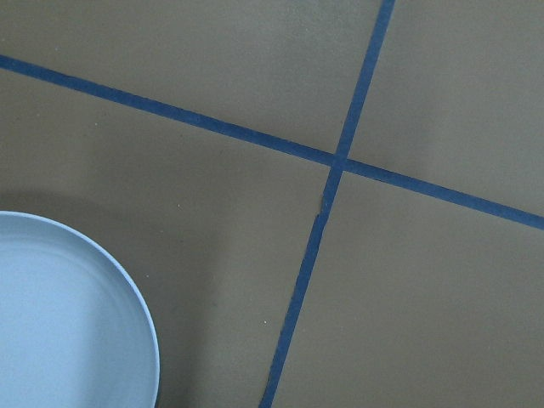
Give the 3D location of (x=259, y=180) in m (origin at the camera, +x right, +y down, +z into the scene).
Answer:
(-0.011, -0.018, 0.314)

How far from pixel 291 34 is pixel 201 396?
0.987ft

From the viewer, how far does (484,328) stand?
1.072 feet

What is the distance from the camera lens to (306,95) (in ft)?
1.02

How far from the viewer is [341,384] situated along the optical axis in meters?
0.33

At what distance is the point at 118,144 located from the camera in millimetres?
309

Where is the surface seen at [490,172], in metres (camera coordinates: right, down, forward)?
(0.177, -0.024, 0.320)

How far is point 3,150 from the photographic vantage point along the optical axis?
1.007 ft

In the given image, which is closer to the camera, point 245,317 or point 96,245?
point 96,245

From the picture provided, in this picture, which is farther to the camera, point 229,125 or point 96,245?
point 229,125

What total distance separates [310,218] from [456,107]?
0.15 metres

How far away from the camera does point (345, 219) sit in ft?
1.04

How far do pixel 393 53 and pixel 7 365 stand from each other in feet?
1.29

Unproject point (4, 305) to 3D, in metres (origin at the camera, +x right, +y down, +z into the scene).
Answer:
(-0.210, 0.081, 0.307)

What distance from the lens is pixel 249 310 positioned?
320 millimetres

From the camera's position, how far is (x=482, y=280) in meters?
0.32

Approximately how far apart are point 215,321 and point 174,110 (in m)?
0.17

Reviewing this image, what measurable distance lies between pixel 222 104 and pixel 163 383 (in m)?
0.23

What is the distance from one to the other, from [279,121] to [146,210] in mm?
127

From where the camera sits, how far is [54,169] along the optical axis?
309 millimetres
